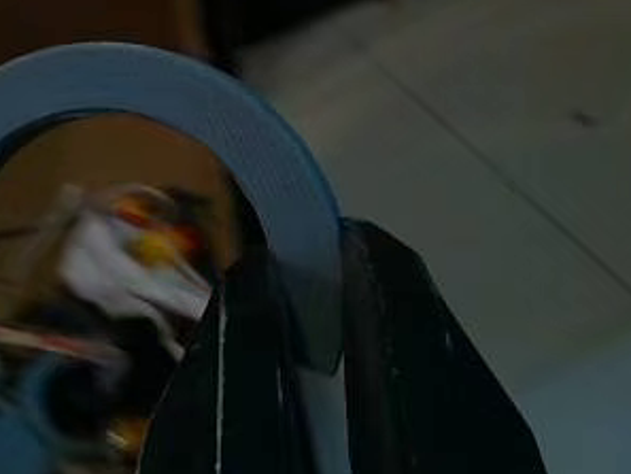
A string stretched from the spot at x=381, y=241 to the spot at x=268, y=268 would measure 1.3 cm.
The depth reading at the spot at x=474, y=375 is 8.2 cm.
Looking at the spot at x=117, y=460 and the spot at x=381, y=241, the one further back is the spot at x=117, y=460.
